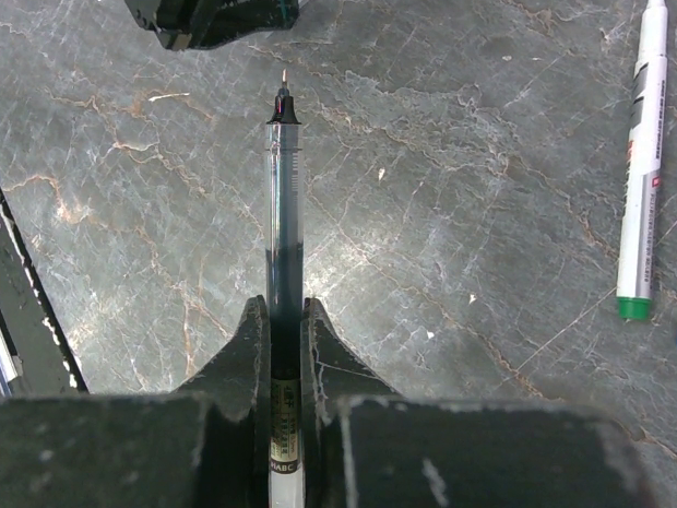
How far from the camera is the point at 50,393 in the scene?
298mm

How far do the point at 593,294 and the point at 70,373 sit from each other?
30.0 cm

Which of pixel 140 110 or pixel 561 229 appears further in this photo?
pixel 140 110

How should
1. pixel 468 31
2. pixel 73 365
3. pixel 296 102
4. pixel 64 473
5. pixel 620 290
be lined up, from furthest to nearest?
pixel 73 365 → pixel 296 102 → pixel 468 31 → pixel 620 290 → pixel 64 473

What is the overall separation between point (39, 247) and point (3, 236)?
4.5 cm

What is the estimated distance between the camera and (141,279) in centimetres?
28.2

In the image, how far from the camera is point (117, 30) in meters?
0.323

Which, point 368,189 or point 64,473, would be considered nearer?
point 64,473

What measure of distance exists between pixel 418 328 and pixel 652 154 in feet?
0.364

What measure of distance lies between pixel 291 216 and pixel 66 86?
31.4cm

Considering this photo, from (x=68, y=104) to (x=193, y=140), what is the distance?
0.426ft

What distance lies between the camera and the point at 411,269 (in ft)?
0.727

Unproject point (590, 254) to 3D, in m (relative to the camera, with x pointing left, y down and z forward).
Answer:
(-0.099, 0.000, 0.196)

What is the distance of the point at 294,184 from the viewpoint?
11.6 cm

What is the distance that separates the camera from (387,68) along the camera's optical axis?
240 millimetres

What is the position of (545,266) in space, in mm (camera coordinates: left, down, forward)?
(-84, 5, 202)

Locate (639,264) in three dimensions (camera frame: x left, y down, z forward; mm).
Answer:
(-109, 4, 181)

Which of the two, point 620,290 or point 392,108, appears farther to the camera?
point 392,108

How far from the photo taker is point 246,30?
236 millimetres

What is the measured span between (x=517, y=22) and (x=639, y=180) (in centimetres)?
9.0

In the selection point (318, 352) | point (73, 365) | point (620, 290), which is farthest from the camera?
point (73, 365)

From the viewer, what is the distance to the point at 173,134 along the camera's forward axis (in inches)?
11.34

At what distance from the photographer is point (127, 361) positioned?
0.910 feet
